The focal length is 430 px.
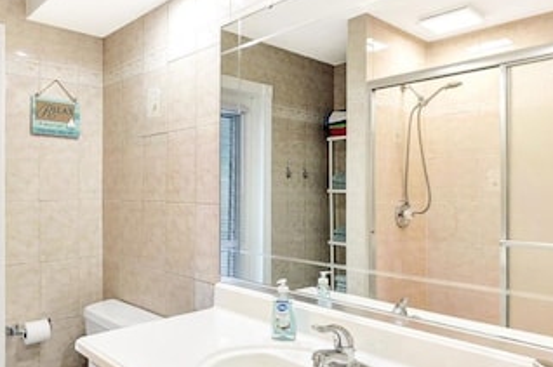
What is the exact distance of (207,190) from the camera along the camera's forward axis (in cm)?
165

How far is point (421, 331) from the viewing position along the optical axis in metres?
1.08

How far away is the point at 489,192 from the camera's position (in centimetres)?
104

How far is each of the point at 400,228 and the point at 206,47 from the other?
1.01 meters

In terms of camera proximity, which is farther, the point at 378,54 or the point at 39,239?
the point at 39,239

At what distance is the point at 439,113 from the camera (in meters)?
1.12

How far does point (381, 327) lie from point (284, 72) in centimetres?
83

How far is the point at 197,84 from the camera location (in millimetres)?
1698

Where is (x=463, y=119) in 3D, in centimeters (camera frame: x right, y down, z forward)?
(41, -15, 108)

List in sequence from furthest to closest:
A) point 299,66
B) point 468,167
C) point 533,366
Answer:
1. point 299,66
2. point 468,167
3. point 533,366

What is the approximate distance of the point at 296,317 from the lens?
1.30 m

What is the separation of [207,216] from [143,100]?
0.69 metres

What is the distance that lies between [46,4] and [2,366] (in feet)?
5.33

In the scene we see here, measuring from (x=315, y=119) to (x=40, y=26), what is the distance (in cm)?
151

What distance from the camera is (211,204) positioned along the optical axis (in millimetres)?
1631

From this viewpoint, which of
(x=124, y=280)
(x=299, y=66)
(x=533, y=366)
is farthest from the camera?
(x=124, y=280)

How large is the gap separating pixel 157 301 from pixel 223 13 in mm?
1233

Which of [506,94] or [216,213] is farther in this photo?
[216,213]

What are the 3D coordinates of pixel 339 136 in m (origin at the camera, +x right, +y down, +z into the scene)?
(0.16, -0.13, 1.29)

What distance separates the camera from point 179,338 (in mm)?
1184

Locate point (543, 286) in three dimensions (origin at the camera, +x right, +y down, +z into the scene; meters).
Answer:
(0.52, 0.21, 0.97)

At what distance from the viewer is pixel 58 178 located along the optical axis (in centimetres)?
201

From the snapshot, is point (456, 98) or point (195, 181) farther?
point (195, 181)
